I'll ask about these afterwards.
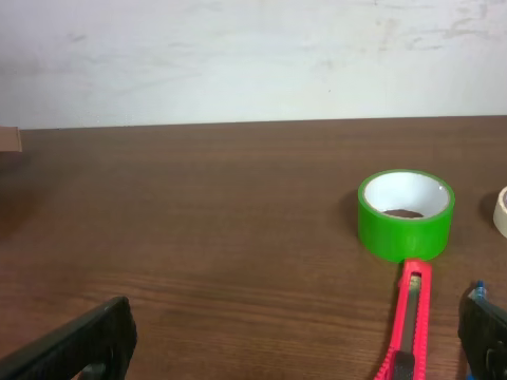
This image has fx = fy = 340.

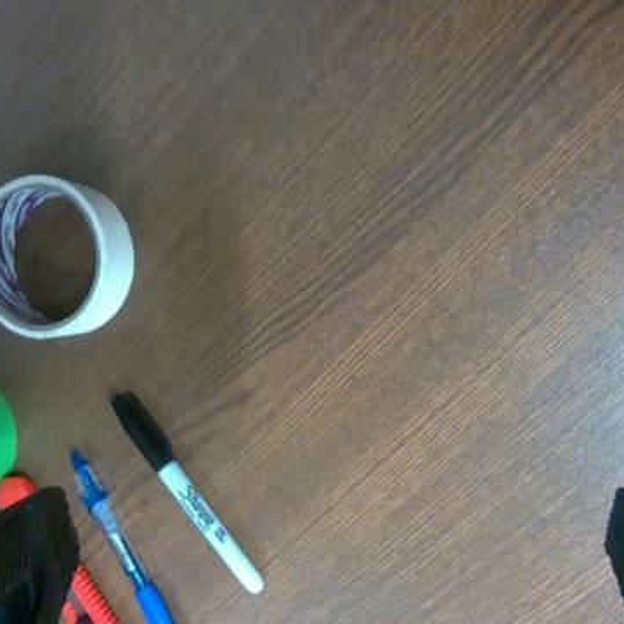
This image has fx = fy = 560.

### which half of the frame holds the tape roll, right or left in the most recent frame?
left

